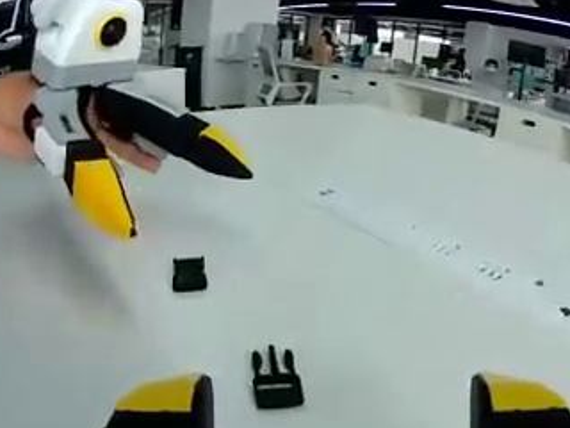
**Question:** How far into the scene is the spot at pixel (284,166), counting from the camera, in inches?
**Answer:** 16.5 inches

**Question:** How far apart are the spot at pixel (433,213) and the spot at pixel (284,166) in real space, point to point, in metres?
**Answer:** 0.176 metres

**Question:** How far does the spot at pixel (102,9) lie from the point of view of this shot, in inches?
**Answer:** 8.0 inches

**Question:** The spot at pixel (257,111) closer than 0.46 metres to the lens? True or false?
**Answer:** False

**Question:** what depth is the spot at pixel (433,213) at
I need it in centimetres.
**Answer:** 31.6 centimetres

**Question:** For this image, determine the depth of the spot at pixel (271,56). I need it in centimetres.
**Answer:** 327.9 centimetres

